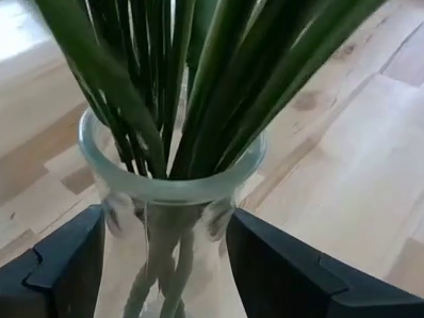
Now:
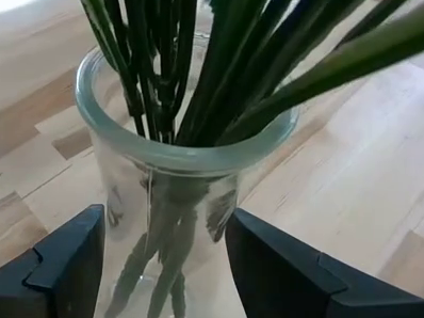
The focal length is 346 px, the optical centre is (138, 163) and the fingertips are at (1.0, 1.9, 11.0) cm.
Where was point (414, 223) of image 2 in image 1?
[412, 230]
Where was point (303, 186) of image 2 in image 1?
[302, 202]
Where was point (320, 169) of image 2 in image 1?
[317, 185]
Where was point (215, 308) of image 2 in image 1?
out of view
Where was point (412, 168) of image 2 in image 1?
[405, 177]
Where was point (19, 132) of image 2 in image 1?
[29, 172]
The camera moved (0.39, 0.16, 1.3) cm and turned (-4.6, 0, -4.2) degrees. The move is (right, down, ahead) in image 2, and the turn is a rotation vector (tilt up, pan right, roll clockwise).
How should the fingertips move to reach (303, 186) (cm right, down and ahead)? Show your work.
Same point in image 1: (302, 202)
Lens distortion: small
Without the rotation = (302, 202) rotated by (4.6, 0, 4.2) degrees = (299, 186)
Parallax in x = 299 - 303 = -4 px, too small to triangulate
Estimated depth ≈ 23.0 cm
Right of the camera = (x - centre x) * depth / focal length = (303 - 138) * 23.0 / 346 = 11.0 cm
Down from the camera = (y - centre y) * depth / focal length = (186 - 163) * 23.0 / 346 = 1.5 cm
From the fingertips = (right, down, depth) - fingertips = (11.0, 1.5, 23.0) - (1.0, 1.9, 11.0) = (10.0, -0.4, 12.0) cm
Between the fingers? no
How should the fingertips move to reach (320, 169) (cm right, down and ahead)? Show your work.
Same point in image 1: (317, 185)
Lens distortion: small
Without the rotation = (317, 185) rotated by (4.6, 0, 4.2) degrees = (315, 170)
Parallax in x = 315 - 320 = -5 px, too small to triangulate
Estimated depth ≈ 24.0 cm
Right of the camera = (x - centre x) * depth / focal length = (320 - 138) * 24.0 / 346 = 12.6 cm
Down from the camera = (y - centre y) * depth / focal length = (169 - 163) * 24.0 / 346 = 0.4 cm
From the fingertips = (right, down, depth) - fingertips = (12.6, 0.4, 24.0) - (1.0, 1.9, 11.0) = (11.6, -1.5, 13.0) cm
Between the fingers? no
